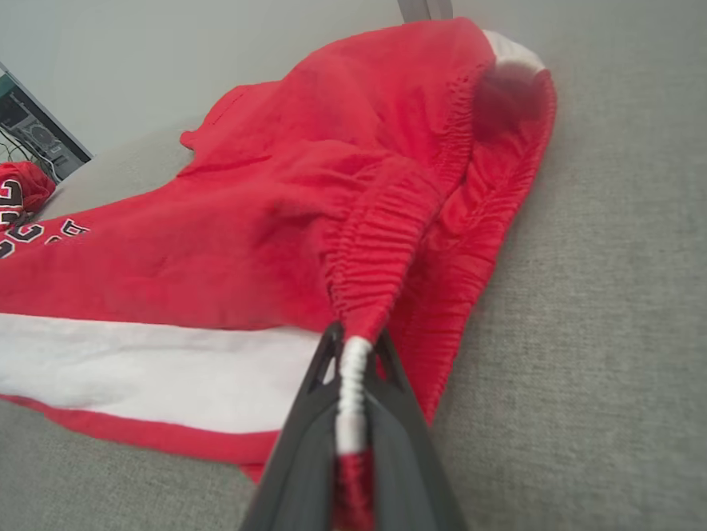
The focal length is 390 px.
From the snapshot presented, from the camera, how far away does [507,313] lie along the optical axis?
5.01 inches

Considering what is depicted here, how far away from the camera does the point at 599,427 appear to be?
98mm

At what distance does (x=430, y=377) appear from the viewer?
0.115 m

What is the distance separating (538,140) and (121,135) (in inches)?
43.15

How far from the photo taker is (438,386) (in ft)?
0.375

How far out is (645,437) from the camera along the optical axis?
0.092 metres

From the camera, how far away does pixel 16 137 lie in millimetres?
1578

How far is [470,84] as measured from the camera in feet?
0.538

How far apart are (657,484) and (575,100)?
16.5cm

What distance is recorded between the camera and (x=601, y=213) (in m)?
0.137

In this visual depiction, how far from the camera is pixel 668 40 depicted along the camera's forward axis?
0.196 m

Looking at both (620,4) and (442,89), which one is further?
(620,4)

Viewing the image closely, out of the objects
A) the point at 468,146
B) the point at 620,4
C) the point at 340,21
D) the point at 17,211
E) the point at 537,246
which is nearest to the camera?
the point at 537,246

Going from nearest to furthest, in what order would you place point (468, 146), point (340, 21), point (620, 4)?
point (468, 146)
point (620, 4)
point (340, 21)

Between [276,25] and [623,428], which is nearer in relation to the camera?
[623,428]

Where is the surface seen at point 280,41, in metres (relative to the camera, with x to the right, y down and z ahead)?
(-0.124, -0.375, 0.685)

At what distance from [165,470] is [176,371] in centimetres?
4.1

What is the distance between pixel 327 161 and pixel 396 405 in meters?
0.087

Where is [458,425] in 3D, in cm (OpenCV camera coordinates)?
(3.1, 4.7, 11.2)

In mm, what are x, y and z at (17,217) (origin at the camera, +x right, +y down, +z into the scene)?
(-371, -54, 427)

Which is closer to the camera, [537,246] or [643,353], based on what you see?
[643,353]

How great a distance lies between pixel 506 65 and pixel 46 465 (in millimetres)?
274

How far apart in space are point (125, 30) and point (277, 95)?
717 millimetres
